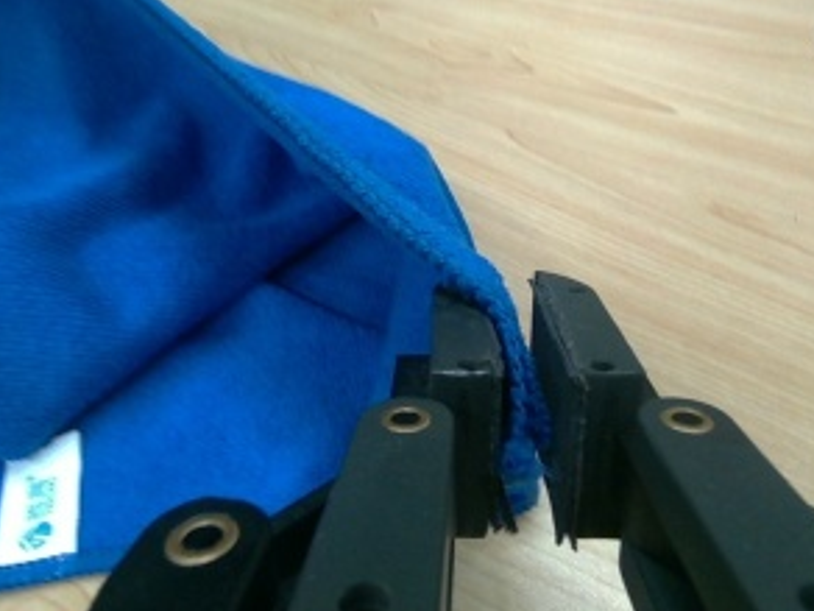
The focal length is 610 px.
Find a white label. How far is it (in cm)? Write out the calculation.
Pixel: (37, 498)
Edge pixels: (1, 498), (79, 498)
Apparent size = 79 - 1 = 78 px
Physical size: about 2.2 cm
Depth = focal length * physical size / apparent size = 610 * 2.2 / 78 = 17.2 cm
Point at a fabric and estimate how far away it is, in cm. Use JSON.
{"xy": [143, 272], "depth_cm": 19.0}
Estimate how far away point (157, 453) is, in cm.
17.1
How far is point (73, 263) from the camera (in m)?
0.182
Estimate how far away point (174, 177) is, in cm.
20.6
